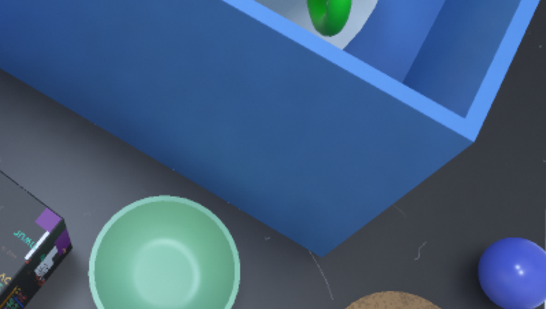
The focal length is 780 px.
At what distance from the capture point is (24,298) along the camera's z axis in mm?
422

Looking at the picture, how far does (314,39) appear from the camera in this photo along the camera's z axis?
277 mm

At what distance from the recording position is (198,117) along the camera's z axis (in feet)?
1.26

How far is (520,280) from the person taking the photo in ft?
1.50

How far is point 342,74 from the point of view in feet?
0.92
